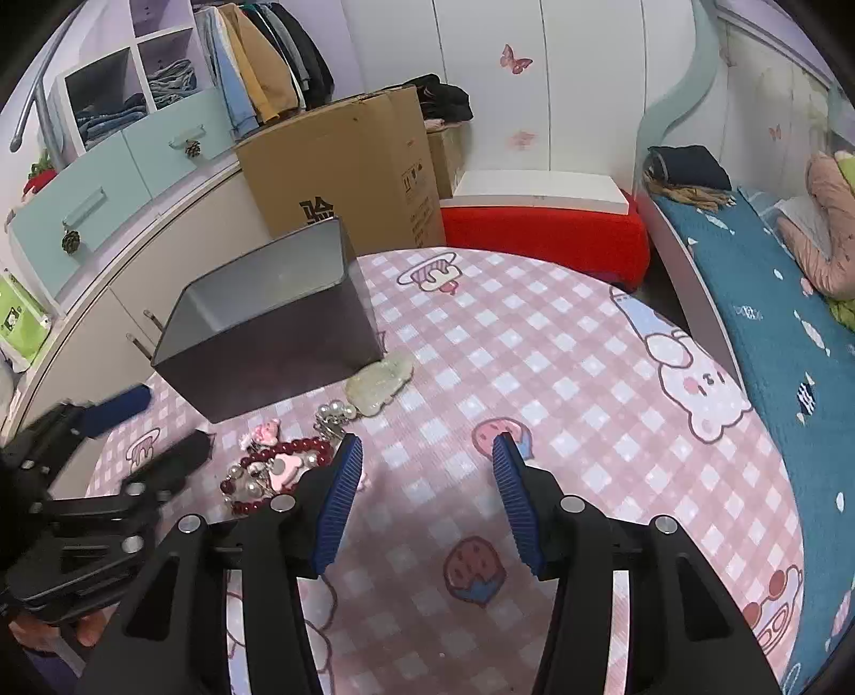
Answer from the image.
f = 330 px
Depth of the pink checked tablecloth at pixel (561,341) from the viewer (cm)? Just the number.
19.5
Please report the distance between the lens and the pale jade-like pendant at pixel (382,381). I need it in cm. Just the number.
19.3
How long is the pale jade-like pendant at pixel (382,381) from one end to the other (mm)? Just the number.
48
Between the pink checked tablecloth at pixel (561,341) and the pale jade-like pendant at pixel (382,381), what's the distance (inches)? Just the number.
4.4
